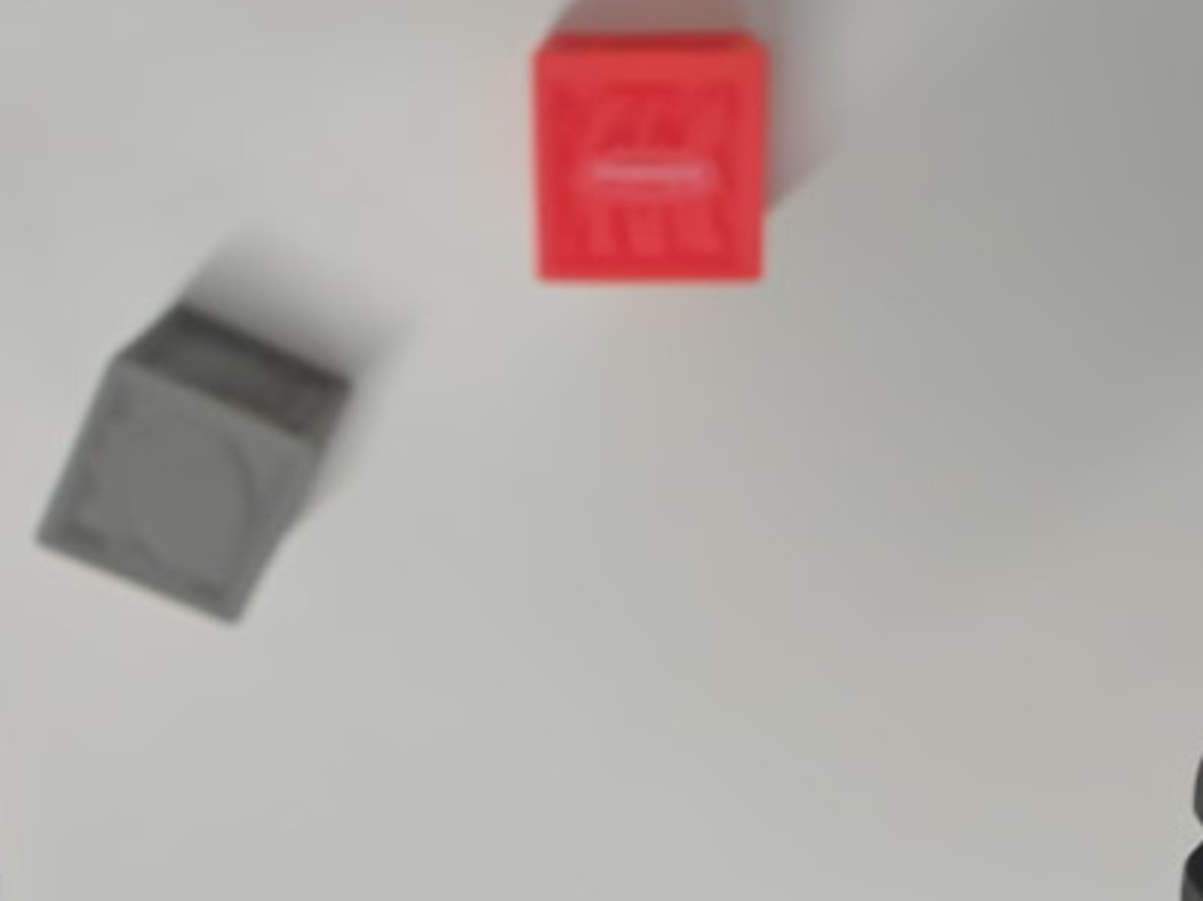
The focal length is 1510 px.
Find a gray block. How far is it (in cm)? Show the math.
Location: (210, 423)
Edges: (143, 585), (247, 337)
Apparent span = √((247 − 143)² + (585 − 337)²) = 269 px
Actual span ≈ 7.1 cm
Distance = focal length × actual span ÷ apparent span = 1510 × 7.1 ÷ 269 = 39.9 cm
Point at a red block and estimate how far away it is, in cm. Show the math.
Location: (647, 118)
Edges: (652, 37), (652, 279)
Apparent span = 279 − 37 = 242 px
Actual span ≈ 5.6 cm
Distance = focal length × actual span ÷ apparent span = 1510 × 5.6 ÷ 242 = 34.9 cm
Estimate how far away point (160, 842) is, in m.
0.467
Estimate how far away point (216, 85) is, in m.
0.397
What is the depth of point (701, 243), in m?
0.355
